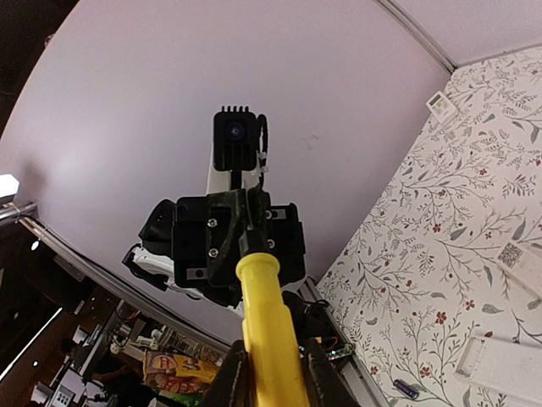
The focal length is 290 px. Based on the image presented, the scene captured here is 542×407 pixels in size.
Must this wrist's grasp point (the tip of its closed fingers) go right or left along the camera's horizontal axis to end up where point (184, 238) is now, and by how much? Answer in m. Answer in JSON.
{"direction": "left", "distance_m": 0.068}

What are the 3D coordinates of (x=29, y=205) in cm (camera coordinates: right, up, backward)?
(-63.2, -0.9, -56.7)

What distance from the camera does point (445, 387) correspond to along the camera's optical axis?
25.4 centimetres

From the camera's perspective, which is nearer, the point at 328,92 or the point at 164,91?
the point at 164,91

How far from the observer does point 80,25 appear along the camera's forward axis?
52.4 cm

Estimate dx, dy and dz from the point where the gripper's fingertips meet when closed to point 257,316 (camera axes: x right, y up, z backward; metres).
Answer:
(-0.007, 0.012, -0.002)

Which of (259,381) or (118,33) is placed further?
(118,33)

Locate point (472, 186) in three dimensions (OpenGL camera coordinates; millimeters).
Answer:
(333, 25, -404)

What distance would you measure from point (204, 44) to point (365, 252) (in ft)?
1.927

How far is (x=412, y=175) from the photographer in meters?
0.584

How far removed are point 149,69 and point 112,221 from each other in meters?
0.372

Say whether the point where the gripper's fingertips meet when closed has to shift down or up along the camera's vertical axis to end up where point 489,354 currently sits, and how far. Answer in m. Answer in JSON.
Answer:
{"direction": "down", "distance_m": 0.110}

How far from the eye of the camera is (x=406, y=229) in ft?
1.662

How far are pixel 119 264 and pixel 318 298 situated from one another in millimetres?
493

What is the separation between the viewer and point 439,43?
63.2cm

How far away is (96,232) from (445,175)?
79.5 cm

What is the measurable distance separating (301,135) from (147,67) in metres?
0.400

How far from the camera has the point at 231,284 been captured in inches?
7.30

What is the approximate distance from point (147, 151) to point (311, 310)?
51.4 cm

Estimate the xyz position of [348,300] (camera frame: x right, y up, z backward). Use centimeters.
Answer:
(14.9, -19.3, -53.4)

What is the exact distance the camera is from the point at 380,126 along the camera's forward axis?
687mm

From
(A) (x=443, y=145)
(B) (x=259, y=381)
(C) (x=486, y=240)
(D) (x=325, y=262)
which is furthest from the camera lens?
(D) (x=325, y=262)

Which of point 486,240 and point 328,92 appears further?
point 328,92

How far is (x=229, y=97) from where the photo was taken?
624mm

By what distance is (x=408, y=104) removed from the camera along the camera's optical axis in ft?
2.260

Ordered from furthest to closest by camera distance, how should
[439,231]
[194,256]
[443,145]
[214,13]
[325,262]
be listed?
[325,262] > [214,13] > [443,145] > [439,231] > [194,256]

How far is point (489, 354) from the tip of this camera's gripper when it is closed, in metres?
0.285
